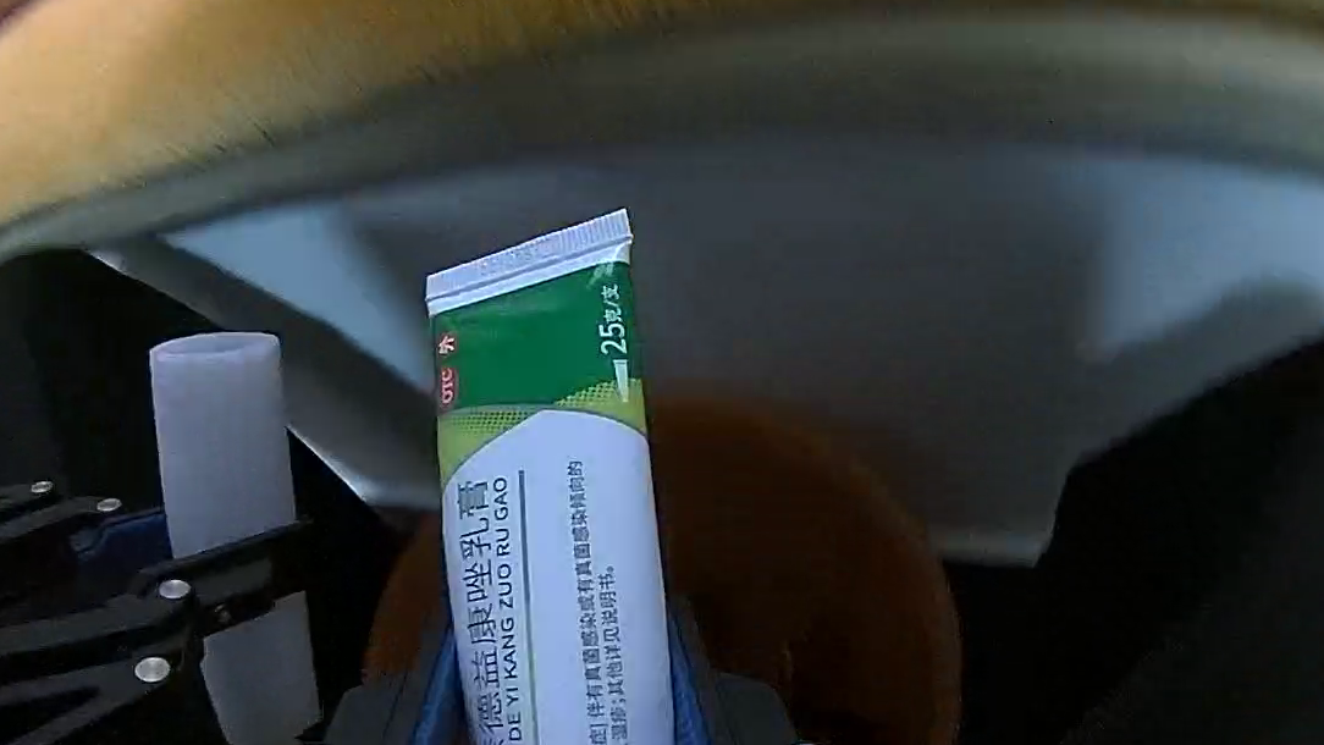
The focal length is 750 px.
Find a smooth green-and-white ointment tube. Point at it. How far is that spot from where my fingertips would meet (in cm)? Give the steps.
Where the fingertips would meet: pixel (570, 649), depth ≈ 12.9 cm
Smooth green-and-white ointment tube: pixel (540, 386), depth ≈ 10.5 cm
Forward = object depth - fingertip depth = 10.5 - 12.9 = -2.4 cm
Right of the fingertips ≈ -0.4 cm
Down from the fingertips ≈ -4.4 cm
Distance = √(forward² + right² + down²) = √((-2.4)² + (-0.4)² + (-4.4)²) = 5.0 cm
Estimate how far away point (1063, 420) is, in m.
0.250
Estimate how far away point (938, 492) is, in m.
0.329
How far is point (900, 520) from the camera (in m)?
0.256
